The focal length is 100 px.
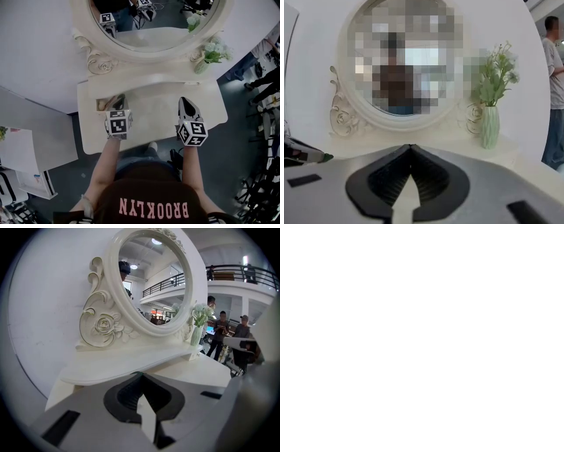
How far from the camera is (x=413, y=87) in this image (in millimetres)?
355

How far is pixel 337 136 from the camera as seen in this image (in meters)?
0.35

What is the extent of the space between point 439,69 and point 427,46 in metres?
0.10

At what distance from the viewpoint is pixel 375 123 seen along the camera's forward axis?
0.34 meters

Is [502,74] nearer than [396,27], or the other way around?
[502,74]

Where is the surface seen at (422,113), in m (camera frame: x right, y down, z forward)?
(-0.006, 0.005, 0.354)

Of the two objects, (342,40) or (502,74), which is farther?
(342,40)

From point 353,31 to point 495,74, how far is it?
56.3 centimetres

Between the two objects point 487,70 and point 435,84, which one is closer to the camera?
point 487,70

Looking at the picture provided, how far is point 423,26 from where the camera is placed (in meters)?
0.31

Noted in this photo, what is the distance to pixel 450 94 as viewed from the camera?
33.2 cm

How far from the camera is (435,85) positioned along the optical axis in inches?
13.90

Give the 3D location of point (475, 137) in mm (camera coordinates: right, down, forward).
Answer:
(190, 97, 363)

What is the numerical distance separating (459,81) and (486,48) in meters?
0.17

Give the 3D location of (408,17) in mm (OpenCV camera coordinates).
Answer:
(-55, -389, 305)

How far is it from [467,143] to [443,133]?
0.09m

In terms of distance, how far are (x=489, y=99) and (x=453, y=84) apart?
5.01 inches

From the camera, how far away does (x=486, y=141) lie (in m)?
0.28

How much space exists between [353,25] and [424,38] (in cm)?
33.2

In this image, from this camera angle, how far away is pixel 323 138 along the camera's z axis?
1.192 ft

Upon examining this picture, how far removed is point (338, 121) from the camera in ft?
1.08
